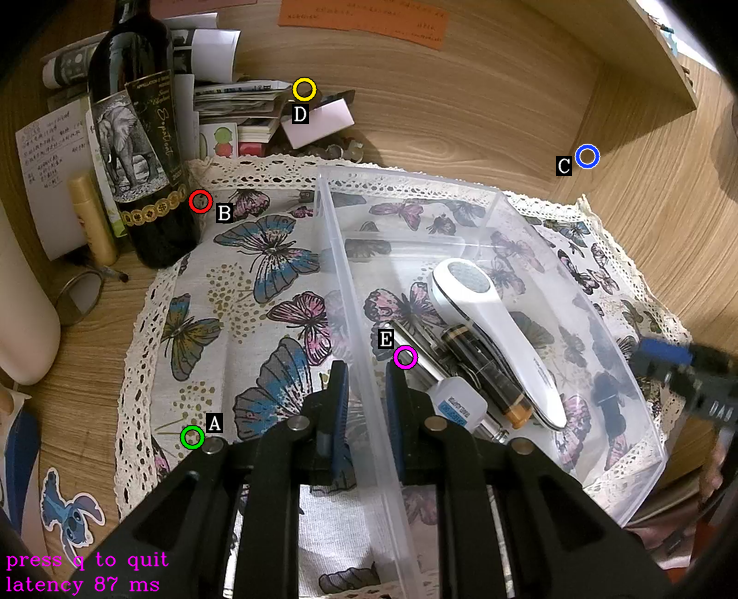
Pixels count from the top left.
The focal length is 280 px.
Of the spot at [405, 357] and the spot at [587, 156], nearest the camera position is the spot at [405, 357].
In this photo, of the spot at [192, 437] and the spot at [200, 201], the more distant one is the spot at [200, 201].
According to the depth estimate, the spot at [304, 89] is 277 millimeters from the camera.
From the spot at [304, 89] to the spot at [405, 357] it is 331 millimeters.
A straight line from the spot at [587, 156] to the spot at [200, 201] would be 604 millimeters long.
